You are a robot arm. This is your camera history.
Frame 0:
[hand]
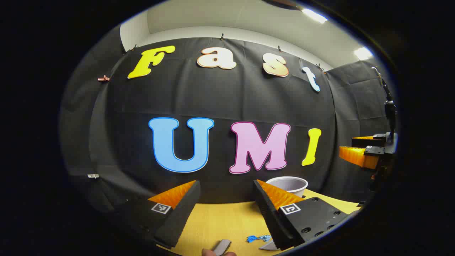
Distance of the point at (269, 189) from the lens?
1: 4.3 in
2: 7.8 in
1: 4.3 in
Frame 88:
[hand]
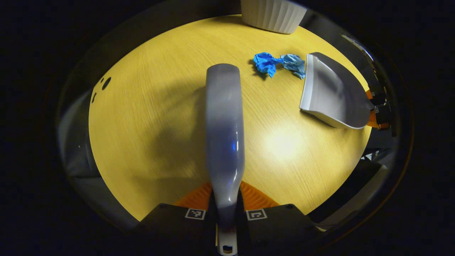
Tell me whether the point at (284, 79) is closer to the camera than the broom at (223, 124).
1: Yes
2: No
2: No
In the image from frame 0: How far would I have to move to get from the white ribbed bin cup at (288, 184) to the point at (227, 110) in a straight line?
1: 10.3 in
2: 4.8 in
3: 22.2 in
3: 22.2 in
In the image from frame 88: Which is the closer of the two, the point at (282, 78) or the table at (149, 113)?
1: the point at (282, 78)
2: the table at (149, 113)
2: the table at (149, 113)
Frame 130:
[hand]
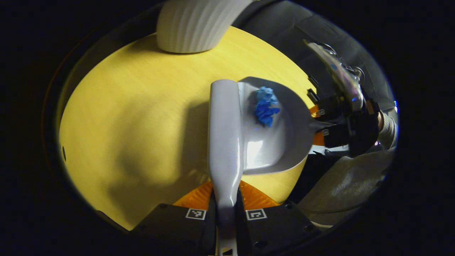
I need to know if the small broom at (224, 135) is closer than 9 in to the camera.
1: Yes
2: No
1: Yes
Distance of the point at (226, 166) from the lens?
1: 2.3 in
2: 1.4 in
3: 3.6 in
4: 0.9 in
3: 3.6 in
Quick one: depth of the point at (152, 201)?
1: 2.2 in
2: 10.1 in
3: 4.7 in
3: 4.7 in
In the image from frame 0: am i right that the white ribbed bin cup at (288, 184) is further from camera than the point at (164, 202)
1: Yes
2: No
1: Yes
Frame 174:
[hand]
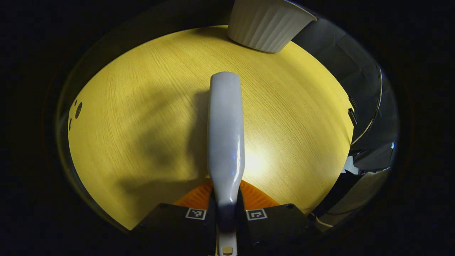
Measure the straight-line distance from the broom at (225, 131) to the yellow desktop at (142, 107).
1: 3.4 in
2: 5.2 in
2: 5.2 in
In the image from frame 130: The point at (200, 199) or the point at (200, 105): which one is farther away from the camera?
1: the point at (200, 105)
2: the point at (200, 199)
1: the point at (200, 105)
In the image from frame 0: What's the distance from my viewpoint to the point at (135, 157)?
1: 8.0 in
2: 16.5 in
2: 16.5 in
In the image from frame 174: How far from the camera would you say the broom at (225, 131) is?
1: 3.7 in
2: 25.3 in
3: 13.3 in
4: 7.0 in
1: 3.7 in
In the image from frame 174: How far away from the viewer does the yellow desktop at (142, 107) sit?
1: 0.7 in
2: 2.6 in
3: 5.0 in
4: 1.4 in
3: 5.0 in
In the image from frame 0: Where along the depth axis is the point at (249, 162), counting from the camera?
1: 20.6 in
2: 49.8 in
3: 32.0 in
1: 20.6 in
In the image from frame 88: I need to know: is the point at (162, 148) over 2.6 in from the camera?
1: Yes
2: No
1: Yes
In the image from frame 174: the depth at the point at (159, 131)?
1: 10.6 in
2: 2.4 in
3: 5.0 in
3: 5.0 in
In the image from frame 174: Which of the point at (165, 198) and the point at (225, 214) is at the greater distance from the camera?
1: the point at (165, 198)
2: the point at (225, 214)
1: the point at (165, 198)
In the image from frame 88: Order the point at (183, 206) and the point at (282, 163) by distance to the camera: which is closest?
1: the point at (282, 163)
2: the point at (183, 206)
2: the point at (183, 206)
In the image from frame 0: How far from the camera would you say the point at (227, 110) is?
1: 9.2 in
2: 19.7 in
2: 19.7 in
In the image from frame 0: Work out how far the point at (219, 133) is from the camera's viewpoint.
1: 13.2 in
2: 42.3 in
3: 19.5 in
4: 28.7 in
3: 19.5 in
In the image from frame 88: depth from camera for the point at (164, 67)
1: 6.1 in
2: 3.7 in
1: 6.1 in
